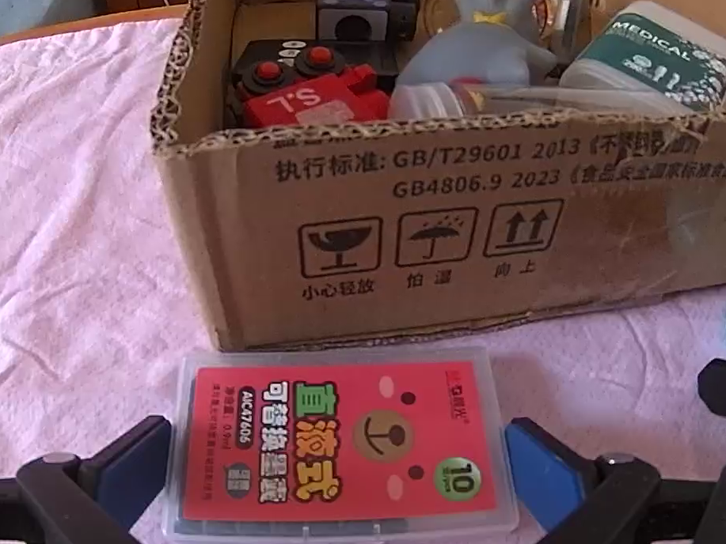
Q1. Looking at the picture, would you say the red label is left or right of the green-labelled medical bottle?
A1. left

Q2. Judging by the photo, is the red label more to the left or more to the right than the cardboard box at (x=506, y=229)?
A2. left

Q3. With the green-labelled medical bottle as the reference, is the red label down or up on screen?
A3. down

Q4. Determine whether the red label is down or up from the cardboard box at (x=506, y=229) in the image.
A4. down

